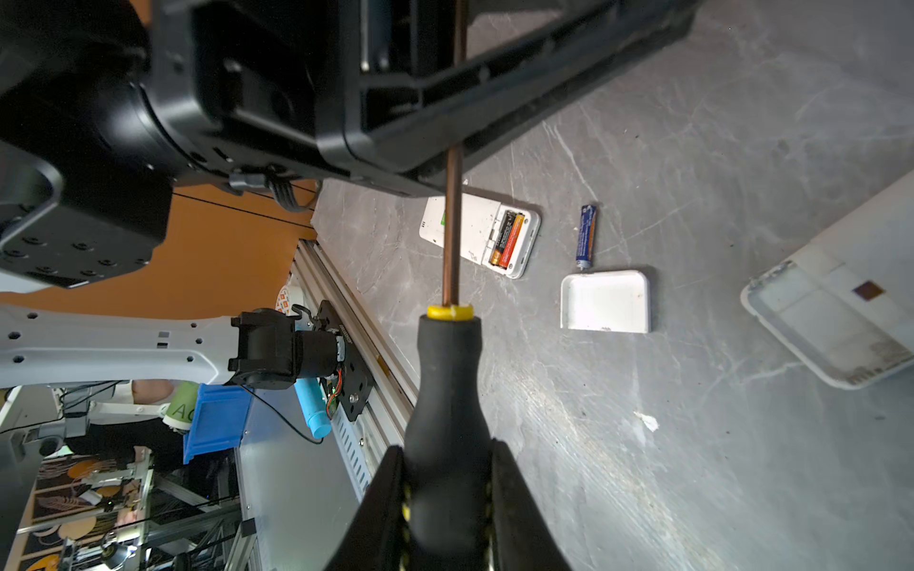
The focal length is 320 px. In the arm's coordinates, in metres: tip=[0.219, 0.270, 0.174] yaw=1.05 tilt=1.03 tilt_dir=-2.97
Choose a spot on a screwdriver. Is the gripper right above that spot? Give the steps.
Screwdriver: at (445, 441)
Spot straight below the gripper: (629, 407)
Error right in the image ≈ 0.016 m, after correcting for the viewing angle (in raw pixels, the point is left of the landing spot)
Error up in the image ≈ 0.009 m, after correcting for the viewing angle (in raw pixels, the point is below the landing spot)
Image right, in the arm's axes = (cos(yaw), sin(yaw)) = (cos(1.05), sin(1.05)) = (0.498, 0.867)
Image up, in the arm's axes = (-sin(yaw), cos(yaw)) = (-0.867, 0.498)
Move = error right · image right + error up · image up = 0.016 · (0.498, 0.867) + 0.009 · (-0.867, 0.498) = (0.000, 0.018) m
Target = tip + move = (0.219, 0.270) + (0.000, 0.018) = (0.219, 0.288) m
Distance to move = √(0.000² + 0.018²) = 0.018 m
Lined up (within 0.02 m)? 0.018 < 0.02, so yes
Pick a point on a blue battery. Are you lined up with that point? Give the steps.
Blue battery: at (588, 211)
Spot straight below the gripper: (629, 407)
Error right in the image ≈ -0.006 m
Error up in the image ≈ 0.125 m
Image right, in the arm's axes = (cos(yaw), sin(yaw)) = (cos(1.05), sin(1.05)) = (0.498, 0.867)
Image up, in the arm's axes = (-sin(yaw), cos(yaw)) = (-0.867, 0.498)
Move = error right · image right + error up · image up = -0.006 · (0.498, 0.867) + 0.125 · (-0.867, 0.498) = (-0.111, 0.057) m
Target = tip + move = (0.219, 0.270) + (-0.111, 0.057) = (0.108, 0.327) m
Distance to move = √((-0.111)² + 0.057²) = 0.125 m
Lined up (within 0.02 m)? 0.125 ≥ 0.02, so no
